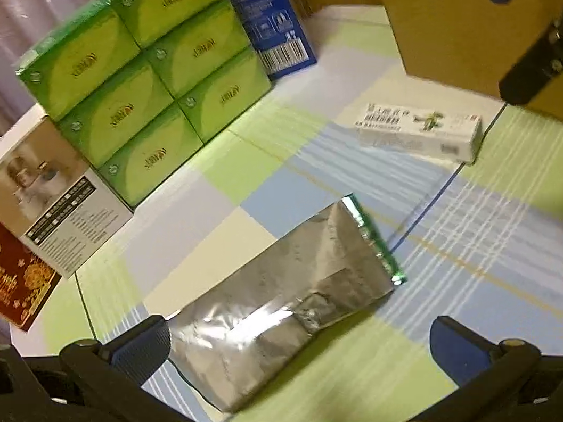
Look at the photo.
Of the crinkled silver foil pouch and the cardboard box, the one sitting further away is the cardboard box.
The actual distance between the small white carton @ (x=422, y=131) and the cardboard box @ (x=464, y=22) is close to 0.117 m.
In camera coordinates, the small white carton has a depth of 0.336 m.
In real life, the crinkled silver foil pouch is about 0.181 m long.
